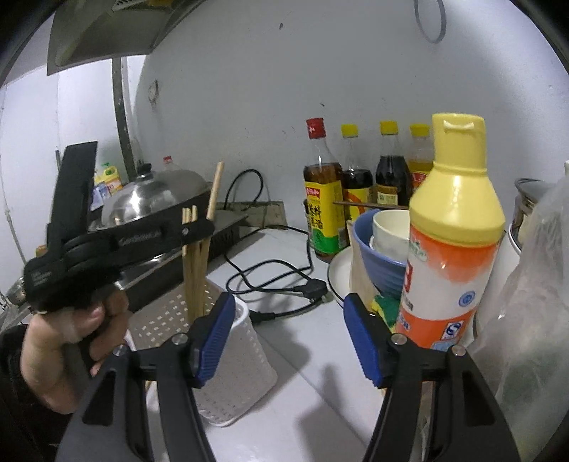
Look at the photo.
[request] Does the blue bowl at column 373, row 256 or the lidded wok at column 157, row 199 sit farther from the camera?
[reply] The lidded wok.
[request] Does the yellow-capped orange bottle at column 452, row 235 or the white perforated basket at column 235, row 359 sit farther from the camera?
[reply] The white perforated basket.
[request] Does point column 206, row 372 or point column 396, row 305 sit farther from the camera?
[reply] Point column 396, row 305.
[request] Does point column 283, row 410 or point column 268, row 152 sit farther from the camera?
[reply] Point column 268, row 152.
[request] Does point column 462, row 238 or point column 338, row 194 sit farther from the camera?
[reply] Point column 338, row 194.
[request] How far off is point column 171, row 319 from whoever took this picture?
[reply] Approx. 7.9 in.
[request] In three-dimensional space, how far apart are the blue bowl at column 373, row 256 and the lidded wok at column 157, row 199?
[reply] Approx. 15.6 in.
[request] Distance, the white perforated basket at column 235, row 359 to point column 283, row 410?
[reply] Approx. 3.5 in.
